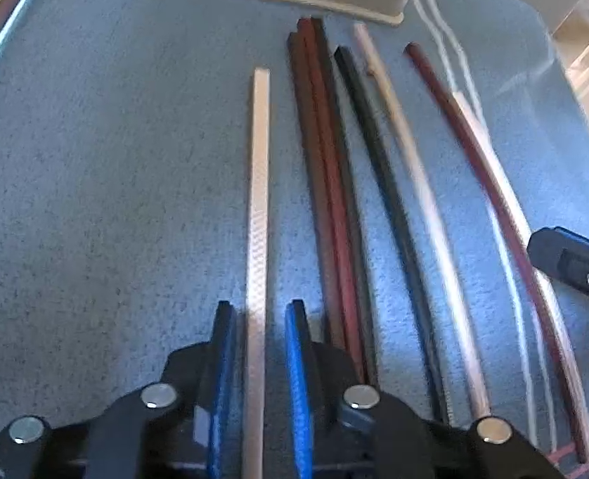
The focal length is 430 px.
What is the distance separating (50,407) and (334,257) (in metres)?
0.104

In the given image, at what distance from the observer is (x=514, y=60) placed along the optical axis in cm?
26.2

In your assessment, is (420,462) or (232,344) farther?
(232,344)

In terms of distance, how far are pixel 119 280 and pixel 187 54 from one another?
0.363ft

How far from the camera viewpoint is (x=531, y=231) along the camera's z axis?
0.651ft

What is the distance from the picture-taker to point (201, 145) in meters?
0.158

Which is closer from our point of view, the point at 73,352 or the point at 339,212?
the point at 73,352

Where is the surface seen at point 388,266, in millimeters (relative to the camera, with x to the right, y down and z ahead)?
(35, 10, 159)

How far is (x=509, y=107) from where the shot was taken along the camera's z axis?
23.9 cm

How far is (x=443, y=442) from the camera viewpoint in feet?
0.249

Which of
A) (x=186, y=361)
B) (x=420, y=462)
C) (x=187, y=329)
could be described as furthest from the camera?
(x=187, y=329)

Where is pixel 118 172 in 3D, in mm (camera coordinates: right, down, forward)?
(-61, -23, 139)

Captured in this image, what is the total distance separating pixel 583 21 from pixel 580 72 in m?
1.109

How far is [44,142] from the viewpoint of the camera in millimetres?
126

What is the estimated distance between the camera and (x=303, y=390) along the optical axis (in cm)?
8.8

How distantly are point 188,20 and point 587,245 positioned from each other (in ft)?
0.695

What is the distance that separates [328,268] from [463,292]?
61 millimetres

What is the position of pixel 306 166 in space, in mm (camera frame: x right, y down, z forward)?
(5, -29, 170)

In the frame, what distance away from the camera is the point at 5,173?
112 mm

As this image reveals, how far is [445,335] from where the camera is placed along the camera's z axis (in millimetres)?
154

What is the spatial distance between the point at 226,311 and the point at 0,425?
0.232 ft

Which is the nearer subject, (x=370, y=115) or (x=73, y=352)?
(x=73, y=352)

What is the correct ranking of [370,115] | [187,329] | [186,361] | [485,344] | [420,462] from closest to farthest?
[420,462], [186,361], [187,329], [485,344], [370,115]
